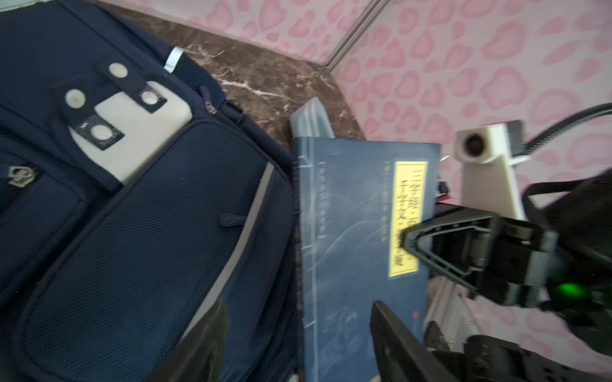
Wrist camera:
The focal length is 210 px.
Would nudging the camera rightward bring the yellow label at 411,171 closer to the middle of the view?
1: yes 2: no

1

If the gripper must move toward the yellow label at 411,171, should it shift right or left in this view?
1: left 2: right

2

